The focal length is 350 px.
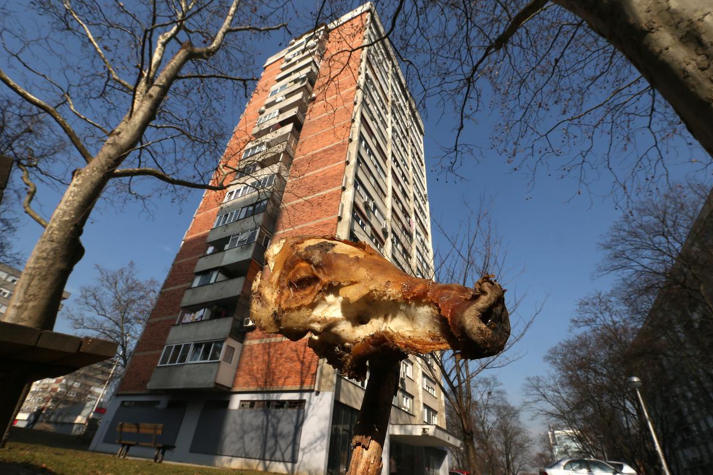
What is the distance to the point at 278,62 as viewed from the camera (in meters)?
41.7

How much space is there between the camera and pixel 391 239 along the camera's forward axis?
27.7m

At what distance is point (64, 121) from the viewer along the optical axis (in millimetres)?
6118

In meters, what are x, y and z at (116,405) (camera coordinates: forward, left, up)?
(20.89, 14.56, -10.21)

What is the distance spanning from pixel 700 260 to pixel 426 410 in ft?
66.0

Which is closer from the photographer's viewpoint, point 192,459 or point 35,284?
point 35,284

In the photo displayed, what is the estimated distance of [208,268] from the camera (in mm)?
23052

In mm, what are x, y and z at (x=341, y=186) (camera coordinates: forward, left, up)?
(22680, 987, 3327)

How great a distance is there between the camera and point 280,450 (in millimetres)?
15063

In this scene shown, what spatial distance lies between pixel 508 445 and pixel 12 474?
54.0 metres

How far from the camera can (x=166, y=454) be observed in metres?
17.7

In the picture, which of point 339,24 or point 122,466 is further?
point 122,466

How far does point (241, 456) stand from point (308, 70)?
107 ft

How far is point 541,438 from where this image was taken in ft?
208

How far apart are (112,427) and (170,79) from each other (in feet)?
70.6

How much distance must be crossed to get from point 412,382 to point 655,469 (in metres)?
16.2

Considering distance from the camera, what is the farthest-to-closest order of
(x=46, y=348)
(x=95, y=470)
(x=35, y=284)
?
1. (x=95, y=470)
2. (x=35, y=284)
3. (x=46, y=348)

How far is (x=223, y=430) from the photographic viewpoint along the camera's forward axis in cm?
1693

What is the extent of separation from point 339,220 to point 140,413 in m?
16.0

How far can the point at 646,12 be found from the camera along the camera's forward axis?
5.81ft

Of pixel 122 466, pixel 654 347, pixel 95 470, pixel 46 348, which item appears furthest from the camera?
pixel 654 347

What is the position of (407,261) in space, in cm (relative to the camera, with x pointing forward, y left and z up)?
(1265, -184, -90)

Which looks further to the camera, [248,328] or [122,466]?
[248,328]
